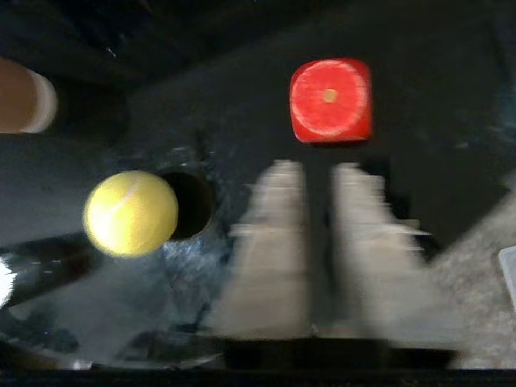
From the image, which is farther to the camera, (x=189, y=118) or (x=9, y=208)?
(x=9, y=208)

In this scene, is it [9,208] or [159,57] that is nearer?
[159,57]

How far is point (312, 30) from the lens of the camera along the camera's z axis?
27.1cm

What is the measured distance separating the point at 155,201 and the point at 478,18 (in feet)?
0.883

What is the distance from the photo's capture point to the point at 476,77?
234 millimetres

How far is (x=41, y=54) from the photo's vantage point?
358 millimetres

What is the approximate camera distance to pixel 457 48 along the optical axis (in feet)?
0.778

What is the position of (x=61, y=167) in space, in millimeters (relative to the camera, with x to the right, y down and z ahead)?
(-191, -25, 352)

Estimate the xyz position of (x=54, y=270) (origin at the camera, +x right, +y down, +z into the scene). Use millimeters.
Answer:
(-202, 76, 358)

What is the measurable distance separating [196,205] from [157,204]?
1.79 inches

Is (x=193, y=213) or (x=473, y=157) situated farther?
(x=193, y=213)

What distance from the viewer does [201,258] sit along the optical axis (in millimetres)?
306

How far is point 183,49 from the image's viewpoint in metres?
0.308

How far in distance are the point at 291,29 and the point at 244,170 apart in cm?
12.0

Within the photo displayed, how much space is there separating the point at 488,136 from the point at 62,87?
1.241 ft

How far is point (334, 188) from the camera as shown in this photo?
26.6cm

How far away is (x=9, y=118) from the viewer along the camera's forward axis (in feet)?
1.017
